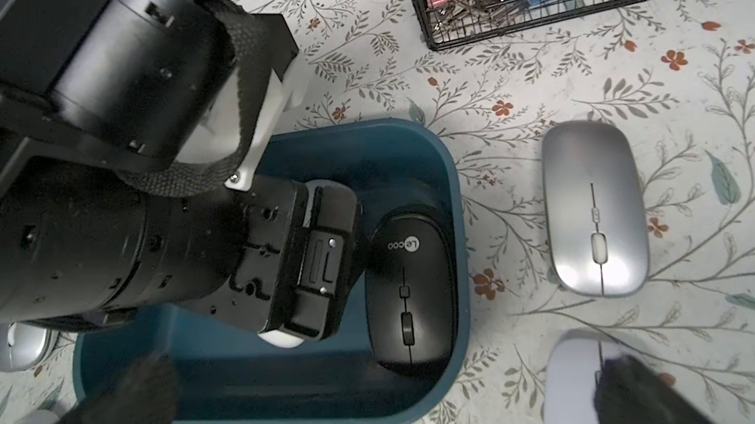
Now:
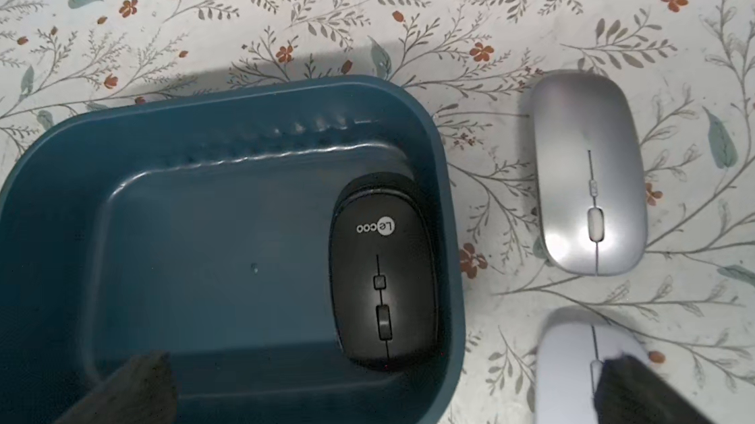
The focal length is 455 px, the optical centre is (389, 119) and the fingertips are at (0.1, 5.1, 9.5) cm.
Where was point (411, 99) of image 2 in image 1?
[437, 140]
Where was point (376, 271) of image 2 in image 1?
[401, 282]
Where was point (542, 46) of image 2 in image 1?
[555, 102]
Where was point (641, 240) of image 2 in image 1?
[644, 265]
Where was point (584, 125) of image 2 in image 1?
[587, 162]
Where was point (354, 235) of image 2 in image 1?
[386, 251]
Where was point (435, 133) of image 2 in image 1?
[454, 169]
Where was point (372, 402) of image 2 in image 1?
[396, 401]
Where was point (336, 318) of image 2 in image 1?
[368, 324]
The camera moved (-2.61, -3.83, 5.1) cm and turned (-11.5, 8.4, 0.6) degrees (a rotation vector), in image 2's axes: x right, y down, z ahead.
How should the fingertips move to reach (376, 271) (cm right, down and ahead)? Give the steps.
In image 1: (401, 282)
Lens distortion: small
Without the rotation = (401, 282) rotated by (11.5, -8.4, -0.6) degrees = (336, 185)
Parallax in y = 185 - 271 = -86 px
Pixels from centre = 185 - 119 = 66 px
Depth = (focal length * move down - pixels from centre * move ahead) / parallax = (455 * (-3.83) - 66 * 5.1) / (-86) = (-1742.65 - 336.6) / (-86) = -2079.25 / (-86) = 24.2 cm
Right of the camera: about -0.7 cm
Down from the camera: about 7.6 cm
From the fingertips = (right, down, depth) - fingertips = (-0.7, 7.6, 24.2) - (0.1, 5.1, 9.5) = (-0.8, 2.5, 14.7) cm
Between the fingers? no
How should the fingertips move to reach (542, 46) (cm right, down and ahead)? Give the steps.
In image 1: (555, 102)
Lens distortion: small
Without the rotation = (555, 102) rotated by (11.5, -8.4, -0.6) degrees = (485, 10)
Parallax in x = 485 - 542 = -57 px
Pixels from centre = 485 - 389 = 96 px
Depth = (focal length * move right - pixels from centre * move ahead) / parallax = (455 * (-2.61) - 96 * 5.1) / (-57) = (-1187.55 - 489.6) / (-57) = -1677.15 / (-57) = 29.4 cm
Right of the camera: about 9.9 cm
Down from the camera: about -4.4 cm
From the fingertips = (right, down, depth) - fingertips = (9.9, -4.4, 29.4) - (0.1, 5.1, 9.5) = (9.8, -9.5, 19.9) cm
Between the fingers? no
